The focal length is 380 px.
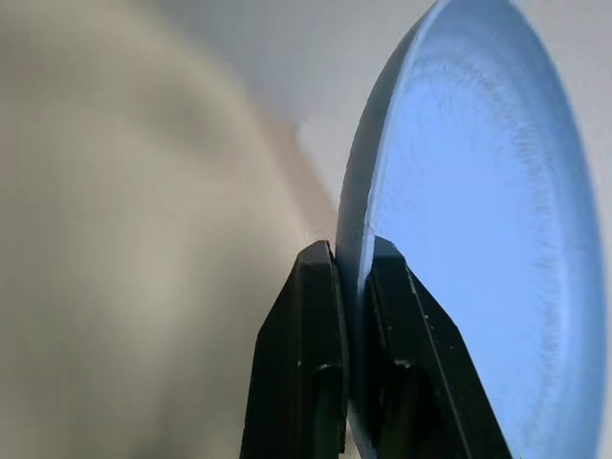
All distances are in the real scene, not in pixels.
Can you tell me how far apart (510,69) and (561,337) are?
0.134 m

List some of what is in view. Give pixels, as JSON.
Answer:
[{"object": "table", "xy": [114, 239]}]

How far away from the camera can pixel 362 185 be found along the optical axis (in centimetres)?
7.7

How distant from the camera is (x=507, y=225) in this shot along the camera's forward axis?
17.4cm

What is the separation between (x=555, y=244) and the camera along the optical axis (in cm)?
19.6

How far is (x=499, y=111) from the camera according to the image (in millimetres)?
167

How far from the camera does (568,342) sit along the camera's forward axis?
0.189m

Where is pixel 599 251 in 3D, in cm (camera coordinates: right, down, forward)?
(15.9, 1.2, 19.9)

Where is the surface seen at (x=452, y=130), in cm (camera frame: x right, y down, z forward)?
(5.9, -3.8, 14.6)

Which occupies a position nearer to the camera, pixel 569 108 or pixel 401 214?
pixel 401 214

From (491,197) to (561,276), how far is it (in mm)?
73

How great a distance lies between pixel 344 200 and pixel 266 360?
3.9 centimetres

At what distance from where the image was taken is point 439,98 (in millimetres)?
139

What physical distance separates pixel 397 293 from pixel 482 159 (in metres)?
0.117

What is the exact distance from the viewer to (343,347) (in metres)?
0.063

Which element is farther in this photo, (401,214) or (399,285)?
(401,214)

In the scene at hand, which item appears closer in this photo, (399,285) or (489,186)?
(399,285)

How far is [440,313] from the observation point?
0.223ft
